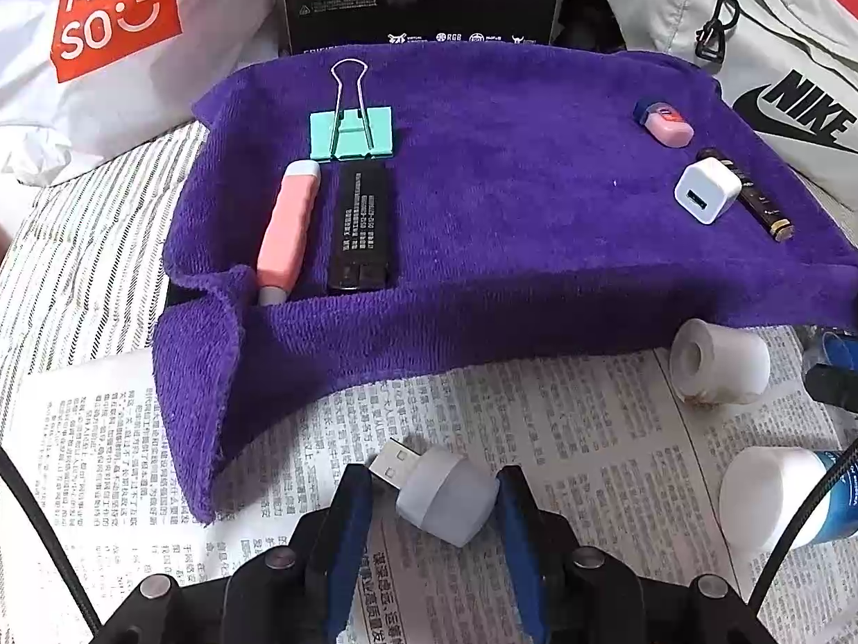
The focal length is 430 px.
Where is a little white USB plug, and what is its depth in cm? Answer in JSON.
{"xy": [448, 495], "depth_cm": 10.7}
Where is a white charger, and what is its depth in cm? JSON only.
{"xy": [707, 189], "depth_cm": 17.0}
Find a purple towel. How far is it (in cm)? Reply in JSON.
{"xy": [541, 232], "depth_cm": 17.0}
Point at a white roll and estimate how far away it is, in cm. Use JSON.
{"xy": [718, 364], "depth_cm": 11.9}
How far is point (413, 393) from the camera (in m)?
0.139
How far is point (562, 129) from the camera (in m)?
0.214
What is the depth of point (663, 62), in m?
0.227
